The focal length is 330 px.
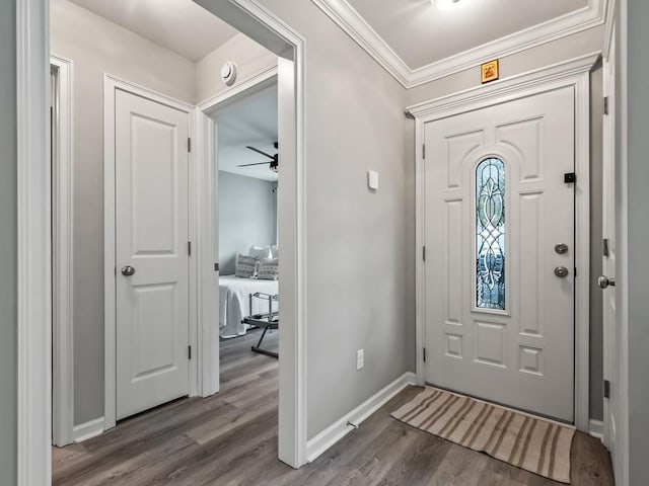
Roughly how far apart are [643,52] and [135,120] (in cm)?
254

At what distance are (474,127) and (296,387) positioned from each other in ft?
6.79

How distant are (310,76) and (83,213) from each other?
5.01 ft

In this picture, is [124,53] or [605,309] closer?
[605,309]

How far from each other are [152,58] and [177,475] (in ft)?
8.30

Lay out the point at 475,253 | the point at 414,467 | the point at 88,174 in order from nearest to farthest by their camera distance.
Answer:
the point at 414,467, the point at 88,174, the point at 475,253

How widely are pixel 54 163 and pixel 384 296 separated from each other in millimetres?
2190

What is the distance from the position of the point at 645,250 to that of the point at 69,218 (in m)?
2.62

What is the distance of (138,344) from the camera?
2.20 metres

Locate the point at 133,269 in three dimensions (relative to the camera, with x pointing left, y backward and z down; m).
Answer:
(1.25, -2.16, 0.18)

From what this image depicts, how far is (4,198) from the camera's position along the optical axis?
85 cm

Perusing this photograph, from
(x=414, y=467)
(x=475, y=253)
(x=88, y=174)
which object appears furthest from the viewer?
(x=475, y=253)

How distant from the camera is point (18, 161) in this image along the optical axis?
0.86 meters

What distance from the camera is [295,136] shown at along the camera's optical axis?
167cm

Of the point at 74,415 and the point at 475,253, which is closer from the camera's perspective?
the point at 74,415

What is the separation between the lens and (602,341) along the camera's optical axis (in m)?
1.89

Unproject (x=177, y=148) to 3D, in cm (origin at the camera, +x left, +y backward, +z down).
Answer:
(106, -241, -69)

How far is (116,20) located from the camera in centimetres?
205

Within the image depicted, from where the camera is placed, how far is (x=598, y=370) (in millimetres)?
1910

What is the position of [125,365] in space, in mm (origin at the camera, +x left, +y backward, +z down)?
(1273, -2123, 781)

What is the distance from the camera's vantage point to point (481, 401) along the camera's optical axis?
7.61 feet

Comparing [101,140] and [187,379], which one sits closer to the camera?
[101,140]

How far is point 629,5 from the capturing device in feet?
3.60
